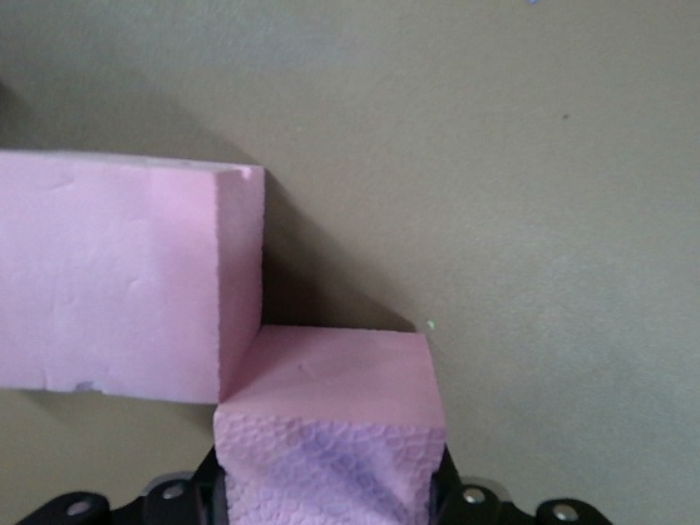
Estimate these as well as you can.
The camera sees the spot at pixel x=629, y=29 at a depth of 15.8 centimetres.
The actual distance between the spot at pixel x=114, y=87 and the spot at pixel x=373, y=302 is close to 11.5 centimetres.
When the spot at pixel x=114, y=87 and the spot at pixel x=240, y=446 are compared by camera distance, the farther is the spot at pixel x=114, y=87.
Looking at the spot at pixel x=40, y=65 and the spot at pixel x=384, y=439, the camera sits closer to the spot at pixel x=384, y=439.
